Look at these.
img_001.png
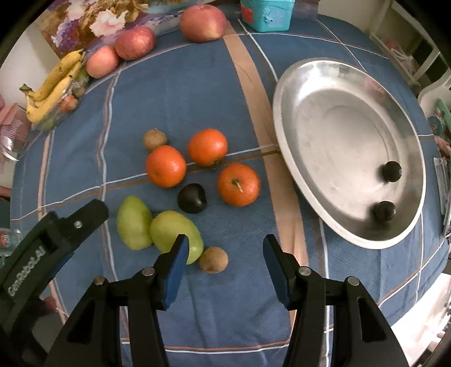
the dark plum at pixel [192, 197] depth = 15.0 cm
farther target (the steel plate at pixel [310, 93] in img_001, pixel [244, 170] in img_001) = The steel plate at pixel [310, 93] in img_001
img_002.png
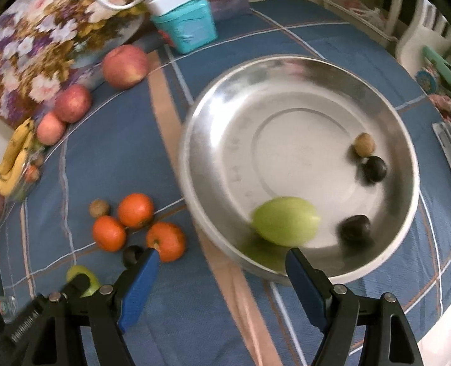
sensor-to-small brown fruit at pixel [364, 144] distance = 14.8 cm
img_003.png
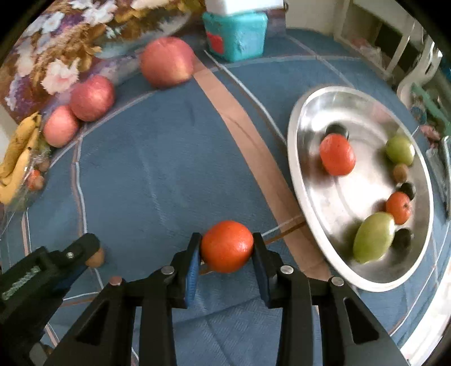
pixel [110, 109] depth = 20.0 cm
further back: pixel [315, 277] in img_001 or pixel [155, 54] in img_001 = Pixel [155, 54] in img_001
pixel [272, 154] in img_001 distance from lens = 16.5 cm
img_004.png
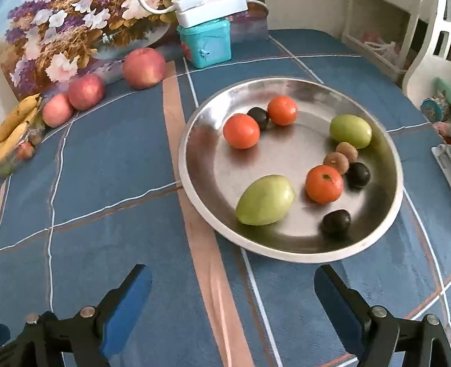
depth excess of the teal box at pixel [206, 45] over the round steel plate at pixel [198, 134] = 8.6 cm
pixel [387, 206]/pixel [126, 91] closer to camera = Pixel [387, 206]
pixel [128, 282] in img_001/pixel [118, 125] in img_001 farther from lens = Pixel [118, 125] in img_001
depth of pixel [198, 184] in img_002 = 16.1 cm
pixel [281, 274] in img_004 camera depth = 16.8 cm
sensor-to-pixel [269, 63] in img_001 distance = 17.6 cm
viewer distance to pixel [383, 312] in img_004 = 5.6 cm
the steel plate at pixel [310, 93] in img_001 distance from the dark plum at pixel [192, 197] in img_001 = 18.5 cm
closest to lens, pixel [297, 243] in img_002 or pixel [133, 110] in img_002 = Pixel [297, 243] in img_002
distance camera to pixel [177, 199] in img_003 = 15.1 cm
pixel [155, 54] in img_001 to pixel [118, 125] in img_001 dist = 15.1 cm
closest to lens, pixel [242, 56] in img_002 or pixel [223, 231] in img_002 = Pixel [223, 231] in img_002
